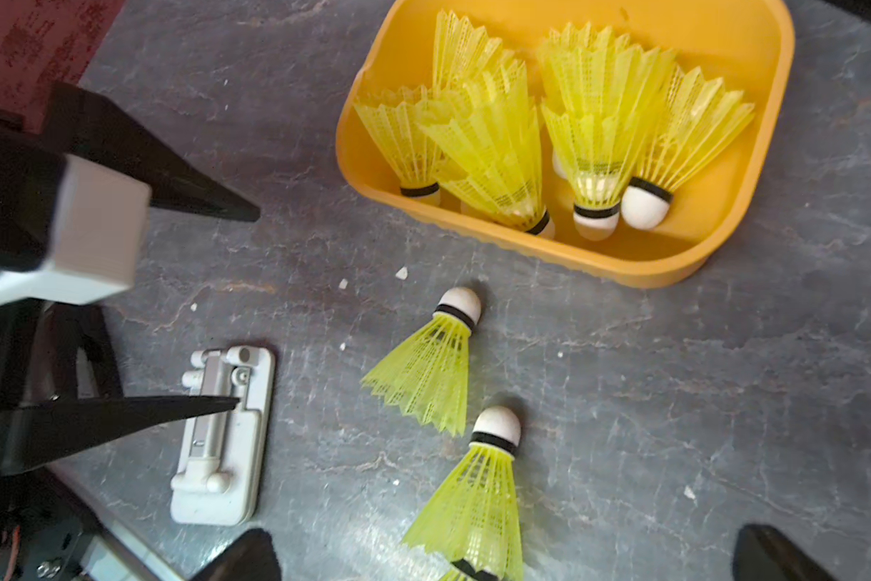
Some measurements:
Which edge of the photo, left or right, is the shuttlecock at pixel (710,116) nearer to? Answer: Right
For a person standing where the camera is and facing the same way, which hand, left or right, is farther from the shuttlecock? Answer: Left
